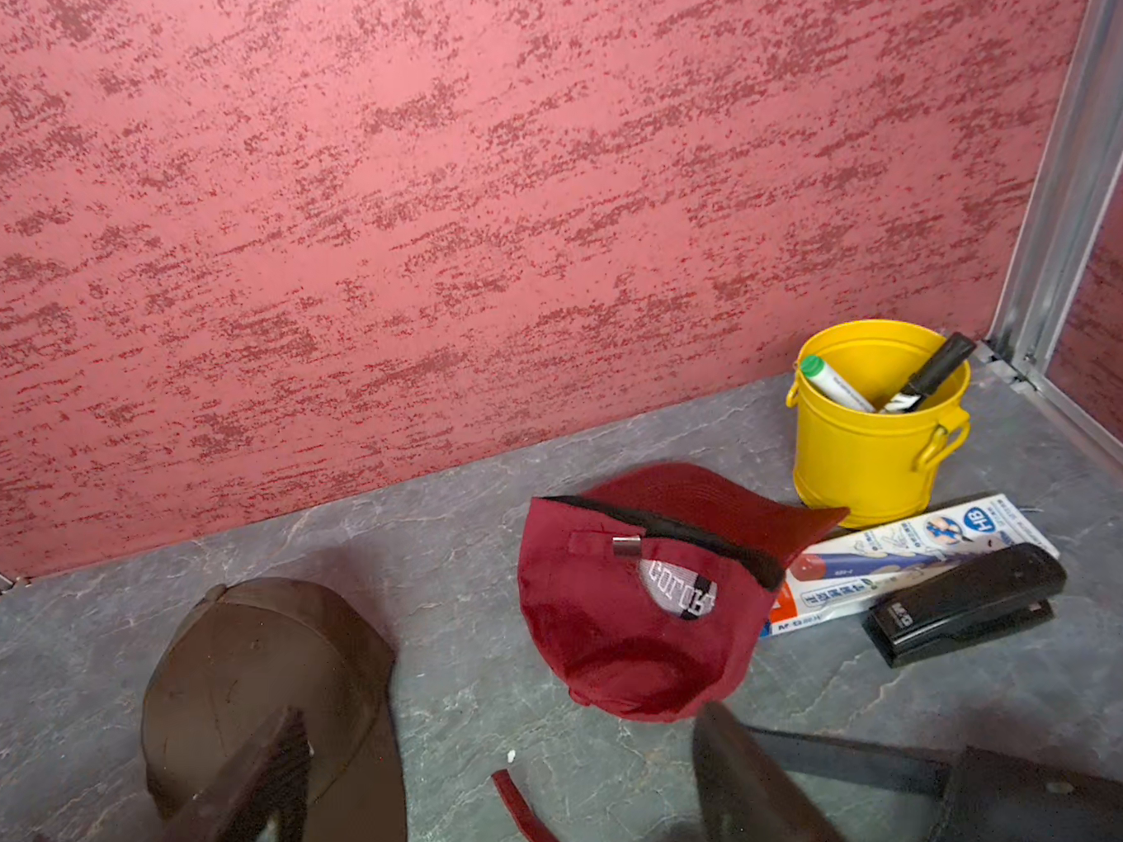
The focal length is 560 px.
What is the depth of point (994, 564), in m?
0.335
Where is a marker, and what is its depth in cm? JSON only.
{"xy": [822, 376], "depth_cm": 38.1}
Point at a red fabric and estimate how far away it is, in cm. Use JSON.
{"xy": [640, 662], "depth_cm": 36.4}
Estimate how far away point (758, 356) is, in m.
0.531
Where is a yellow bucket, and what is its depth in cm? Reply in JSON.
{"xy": [871, 459], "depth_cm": 37.3}
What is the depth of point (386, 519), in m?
0.586
